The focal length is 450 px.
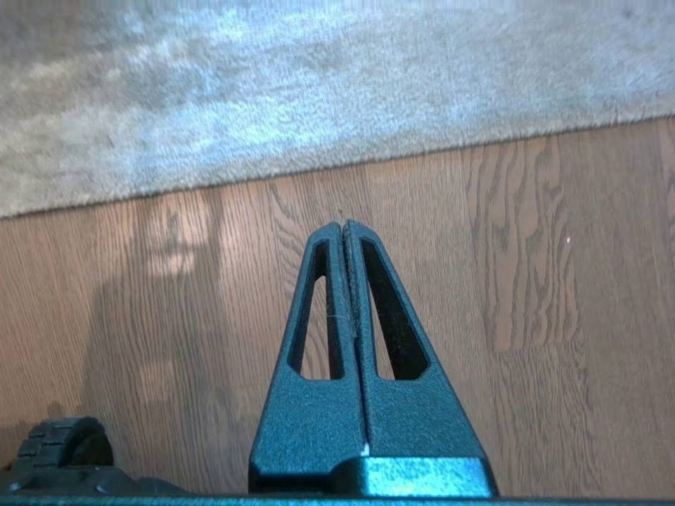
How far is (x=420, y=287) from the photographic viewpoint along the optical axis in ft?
1.951

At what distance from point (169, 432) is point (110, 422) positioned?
0.083 metres

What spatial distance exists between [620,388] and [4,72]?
90.4 centimetres

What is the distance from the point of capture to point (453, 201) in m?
0.595

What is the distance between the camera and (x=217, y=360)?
59.3cm

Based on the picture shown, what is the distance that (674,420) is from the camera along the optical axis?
614 millimetres

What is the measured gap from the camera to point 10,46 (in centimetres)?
56.3

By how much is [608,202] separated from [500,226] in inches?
5.61

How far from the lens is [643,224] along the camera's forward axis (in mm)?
608

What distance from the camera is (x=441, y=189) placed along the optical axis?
0.594 meters

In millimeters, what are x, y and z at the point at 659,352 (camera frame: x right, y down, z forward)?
(415, 129, 612)

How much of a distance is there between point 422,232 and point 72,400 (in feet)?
1.710

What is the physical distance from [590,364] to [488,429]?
157 millimetres

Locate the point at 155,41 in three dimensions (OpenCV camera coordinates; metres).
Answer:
(-0.236, -0.273, 0.570)

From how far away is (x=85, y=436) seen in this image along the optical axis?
1.744 feet

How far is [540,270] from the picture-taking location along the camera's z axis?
0.601m

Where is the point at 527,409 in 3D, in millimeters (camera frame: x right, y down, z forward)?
(245, 203, 602)

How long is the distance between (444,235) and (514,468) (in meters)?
0.317
